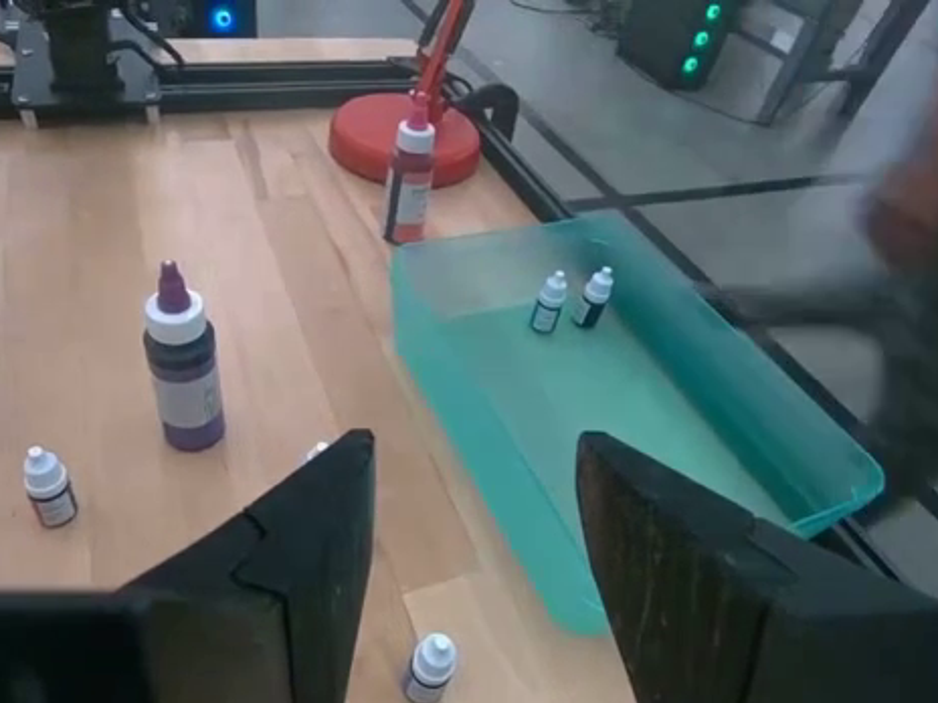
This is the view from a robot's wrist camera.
Relative to the gripper's fingertips, the more distant of the translucent teal tray at pixel column 660, row 380 and the purple bottle at pixel column 178, row 330 is the translucent teal tray.
In the image, the sideways direction away from the small whitish bottle at pixel column 591, row 304 for the gripper is left.
the depth move for the small whitish bottle at pixel column 591, row 304 to reach the purple bottle at pixel column 178, row 330, relative to the camera, is closer
